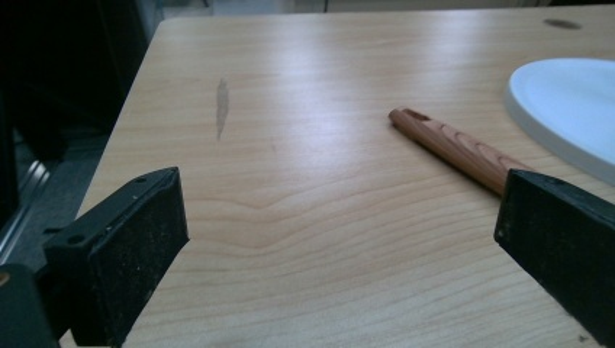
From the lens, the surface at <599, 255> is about 0.063 m away.
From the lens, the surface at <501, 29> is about 0.416 m away.
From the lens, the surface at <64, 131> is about 1.131 m away.
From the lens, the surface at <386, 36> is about 0.374 m away.
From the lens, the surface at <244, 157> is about 0.198 m away.
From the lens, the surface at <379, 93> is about 0.267 m away.
